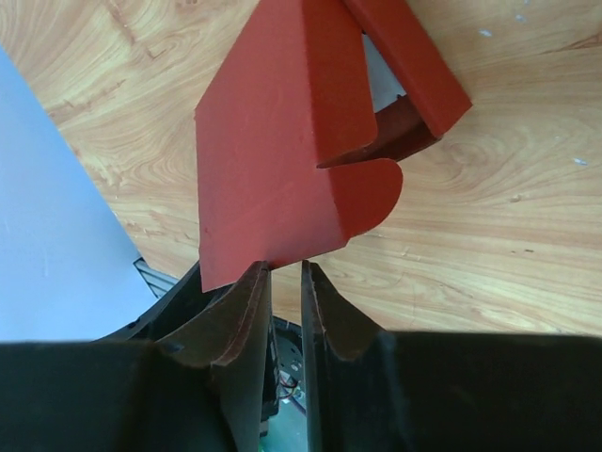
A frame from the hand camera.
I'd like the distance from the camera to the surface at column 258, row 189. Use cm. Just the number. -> 15.3
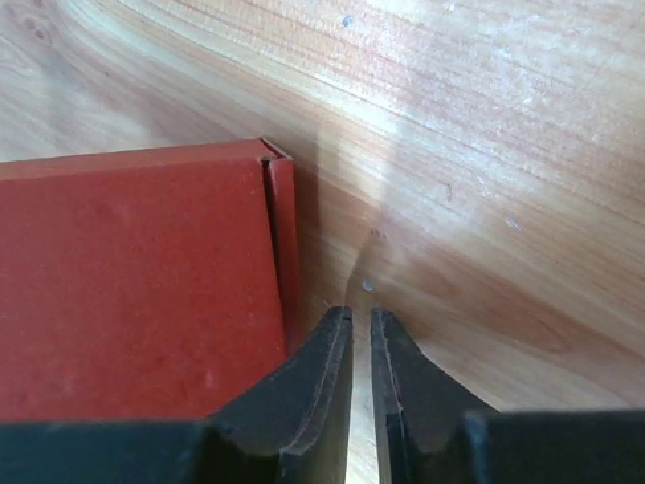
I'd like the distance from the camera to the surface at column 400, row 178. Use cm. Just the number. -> 13.2
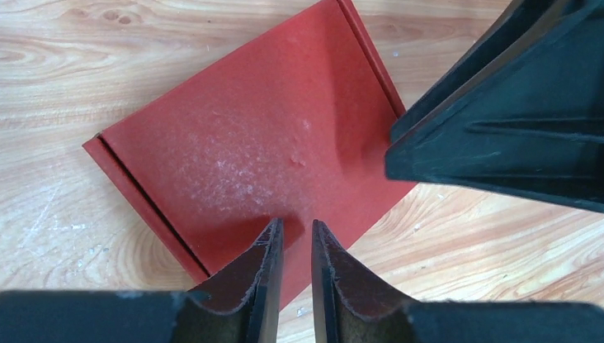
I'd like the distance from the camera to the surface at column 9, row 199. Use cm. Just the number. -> 13.3
